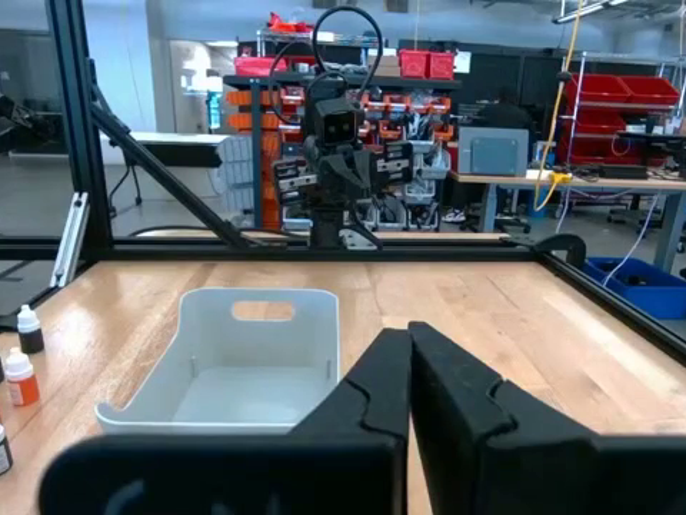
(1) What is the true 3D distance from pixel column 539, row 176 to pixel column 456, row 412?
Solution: Around 2516 millimetres, point to point.
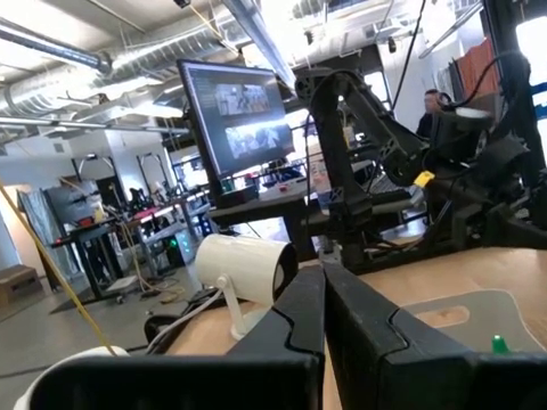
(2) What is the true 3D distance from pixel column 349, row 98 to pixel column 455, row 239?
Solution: Around 305 millimetres, point to point.
